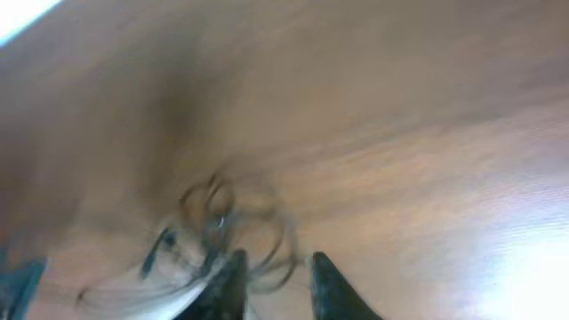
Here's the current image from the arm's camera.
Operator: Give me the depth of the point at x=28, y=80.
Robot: 21.9 in
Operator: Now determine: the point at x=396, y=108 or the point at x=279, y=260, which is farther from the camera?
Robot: the point at x=279, y=260
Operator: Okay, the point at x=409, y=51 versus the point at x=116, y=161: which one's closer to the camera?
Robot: the point at x=409, y=51
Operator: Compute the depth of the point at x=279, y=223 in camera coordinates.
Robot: 14.3 in
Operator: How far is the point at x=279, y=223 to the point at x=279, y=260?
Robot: 1.9 in
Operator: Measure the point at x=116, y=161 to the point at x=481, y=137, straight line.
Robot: 19.8 in
